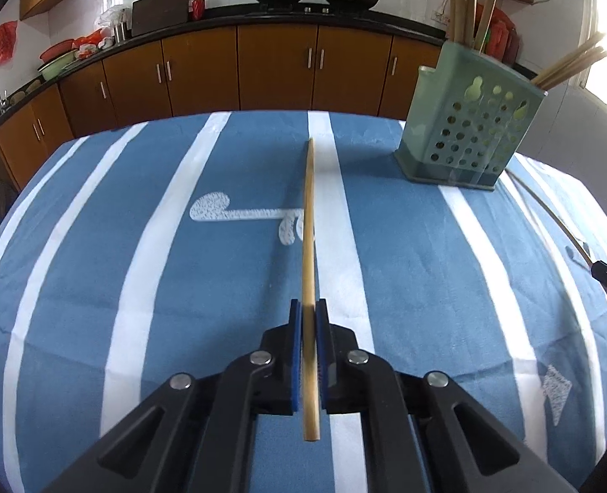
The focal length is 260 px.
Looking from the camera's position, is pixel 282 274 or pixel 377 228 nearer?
pixel 282 274

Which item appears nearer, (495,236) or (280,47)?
(495,236)

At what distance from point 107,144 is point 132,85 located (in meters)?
1.158

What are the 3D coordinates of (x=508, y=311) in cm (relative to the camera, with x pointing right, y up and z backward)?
(15.7, -5.1, -14.7)

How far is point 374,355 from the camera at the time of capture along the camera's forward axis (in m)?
0.075

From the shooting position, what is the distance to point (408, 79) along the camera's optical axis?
43.38 inches

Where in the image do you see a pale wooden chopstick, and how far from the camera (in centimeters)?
[308,222], 16.2 centimeters

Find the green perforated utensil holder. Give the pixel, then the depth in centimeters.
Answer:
(469, 138), 19.2 centimeters

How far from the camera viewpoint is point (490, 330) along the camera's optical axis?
0.139 metres

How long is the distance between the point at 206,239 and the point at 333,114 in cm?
25.1

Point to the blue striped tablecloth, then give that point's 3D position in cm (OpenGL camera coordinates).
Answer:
(414, 264), at (7.9, -1.3, -17.2)

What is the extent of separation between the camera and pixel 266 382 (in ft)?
0.224

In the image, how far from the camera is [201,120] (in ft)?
0.963

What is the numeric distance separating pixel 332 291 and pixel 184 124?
29.3 centimetres

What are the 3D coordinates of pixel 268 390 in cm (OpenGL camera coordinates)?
(-1.0, -4.1, -6.5)

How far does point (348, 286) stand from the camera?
0.520 ft

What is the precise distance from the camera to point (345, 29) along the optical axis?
2.918ft

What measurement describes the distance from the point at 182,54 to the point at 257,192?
124.1 centimetres

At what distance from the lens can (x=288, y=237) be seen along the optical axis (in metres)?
0.180

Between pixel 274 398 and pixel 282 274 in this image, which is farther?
pixel 282 274
